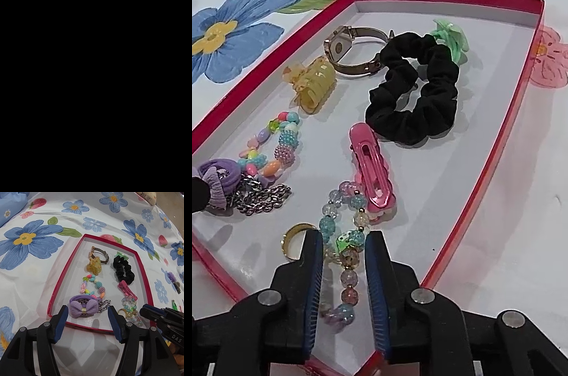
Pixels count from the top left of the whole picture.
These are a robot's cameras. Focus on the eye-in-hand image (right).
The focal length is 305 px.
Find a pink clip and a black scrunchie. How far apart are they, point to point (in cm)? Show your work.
Pink clip: pixel (371, 168), depth ≈ 16.7 cm
Black scrunchie: pixel (418, 99), depth ≈ 17.7 cm
Gap in the image plane ≈ 5.1 cm
Depth gap = 17.7 - 16.7 = 1.0 cm
Total distance = √(gap in the image plane² + depth gap²) = √(5.1² + 1.0²) = 5.2 cm
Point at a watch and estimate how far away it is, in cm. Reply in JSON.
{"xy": [356, 52], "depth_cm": 25.8}
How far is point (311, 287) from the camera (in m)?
0.09
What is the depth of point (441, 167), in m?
0.16
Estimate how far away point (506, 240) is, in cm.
12.5
